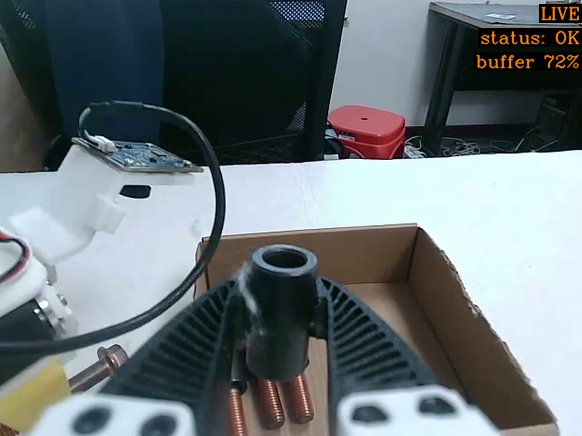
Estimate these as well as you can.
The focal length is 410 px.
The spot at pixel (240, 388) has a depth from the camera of 22cm.
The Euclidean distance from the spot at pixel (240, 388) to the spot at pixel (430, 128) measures 175cm.
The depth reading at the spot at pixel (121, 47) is 42cm.
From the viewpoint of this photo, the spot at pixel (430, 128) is 180cm away.
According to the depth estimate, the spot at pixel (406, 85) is 179cm from the camera.
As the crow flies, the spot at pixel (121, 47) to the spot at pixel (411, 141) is 163cm.
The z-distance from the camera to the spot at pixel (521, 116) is 190cm.
